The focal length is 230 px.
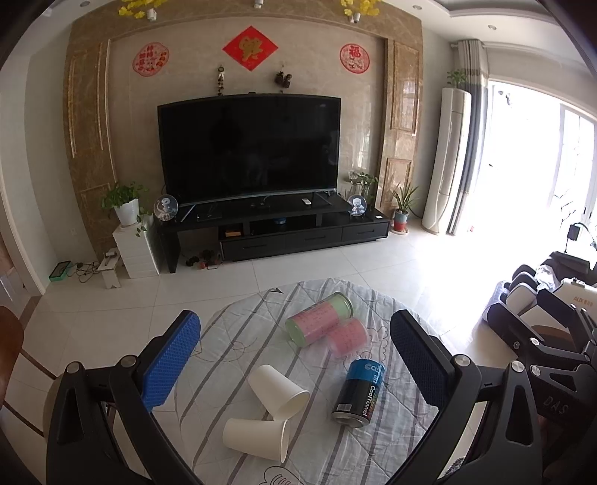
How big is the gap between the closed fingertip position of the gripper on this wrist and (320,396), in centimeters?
31.9

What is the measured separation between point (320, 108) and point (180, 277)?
1.758 m

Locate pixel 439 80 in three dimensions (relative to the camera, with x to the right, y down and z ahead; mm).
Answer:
(1668, -1879, 1694)

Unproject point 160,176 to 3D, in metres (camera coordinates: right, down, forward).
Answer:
(-1.110, -0.580, 1.635)

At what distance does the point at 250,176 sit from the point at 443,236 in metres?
2.299

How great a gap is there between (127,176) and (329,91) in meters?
1.901

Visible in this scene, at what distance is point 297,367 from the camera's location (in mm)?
396

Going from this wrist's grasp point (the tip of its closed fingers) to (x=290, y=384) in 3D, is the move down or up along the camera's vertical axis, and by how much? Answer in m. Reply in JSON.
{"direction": "down", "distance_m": 0.180}

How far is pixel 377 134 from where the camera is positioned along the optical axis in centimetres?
202.5

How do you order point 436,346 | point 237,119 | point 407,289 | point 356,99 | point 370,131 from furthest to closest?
point 370,131
point 356,99
point 407,289
point 237,119
point 436,346

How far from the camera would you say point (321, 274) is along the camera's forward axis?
1.775m

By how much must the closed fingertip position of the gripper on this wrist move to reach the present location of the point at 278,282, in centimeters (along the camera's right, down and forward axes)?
(-10.5, 23.9, 155.1)

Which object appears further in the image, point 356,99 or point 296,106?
point 356,99

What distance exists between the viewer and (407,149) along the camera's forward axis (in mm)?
2084

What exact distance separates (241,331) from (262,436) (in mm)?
255

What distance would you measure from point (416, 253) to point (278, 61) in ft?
7.057

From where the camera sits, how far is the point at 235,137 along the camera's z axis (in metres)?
1.546

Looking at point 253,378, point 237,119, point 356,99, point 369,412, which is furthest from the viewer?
point 356,99

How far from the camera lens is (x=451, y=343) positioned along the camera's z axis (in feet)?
3.749

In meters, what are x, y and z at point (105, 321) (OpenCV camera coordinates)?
(-1.376, 0.556, 1.191)

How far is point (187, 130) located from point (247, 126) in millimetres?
447

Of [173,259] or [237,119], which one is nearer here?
[237,119]

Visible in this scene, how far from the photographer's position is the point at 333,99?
156.1 centimetres

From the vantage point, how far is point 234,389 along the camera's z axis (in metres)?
0.347

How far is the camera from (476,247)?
2.154 metres

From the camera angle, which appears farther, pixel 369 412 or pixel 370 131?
pixel 370 131

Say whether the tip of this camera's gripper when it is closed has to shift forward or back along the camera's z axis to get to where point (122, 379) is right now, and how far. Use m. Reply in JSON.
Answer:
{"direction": "back", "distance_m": 0.078}
